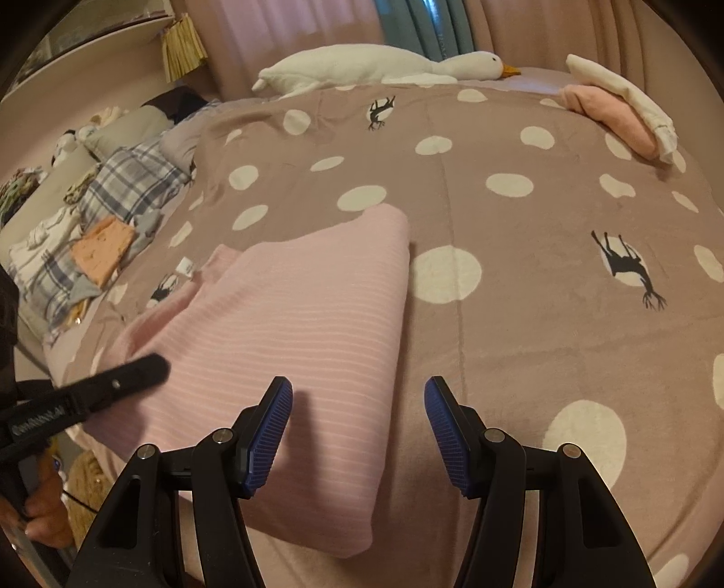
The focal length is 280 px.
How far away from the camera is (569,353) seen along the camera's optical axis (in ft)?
0.506

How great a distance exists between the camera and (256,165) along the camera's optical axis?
0.533m

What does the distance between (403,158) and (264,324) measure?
0.383 m

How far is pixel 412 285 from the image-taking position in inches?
9.04

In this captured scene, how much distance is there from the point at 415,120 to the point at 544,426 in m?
0.548

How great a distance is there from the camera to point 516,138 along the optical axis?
0.374 meters

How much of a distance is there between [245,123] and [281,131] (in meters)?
0.124

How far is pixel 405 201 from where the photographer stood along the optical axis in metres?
0.330

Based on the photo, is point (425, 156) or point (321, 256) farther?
point (425, 156)

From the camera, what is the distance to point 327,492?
10.3 cm

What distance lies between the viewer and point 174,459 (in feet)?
0.207

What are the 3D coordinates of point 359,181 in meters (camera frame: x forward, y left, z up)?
(0.400, 0.004, 0.201)

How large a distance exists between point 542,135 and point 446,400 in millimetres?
530

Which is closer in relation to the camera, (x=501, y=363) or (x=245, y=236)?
(x=501, y=363)

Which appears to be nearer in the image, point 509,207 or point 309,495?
point 309,495

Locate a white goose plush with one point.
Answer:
(380, 68)

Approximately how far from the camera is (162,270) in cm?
40.5

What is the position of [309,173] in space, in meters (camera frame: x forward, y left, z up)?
(0.473, 0.097, 0.259)
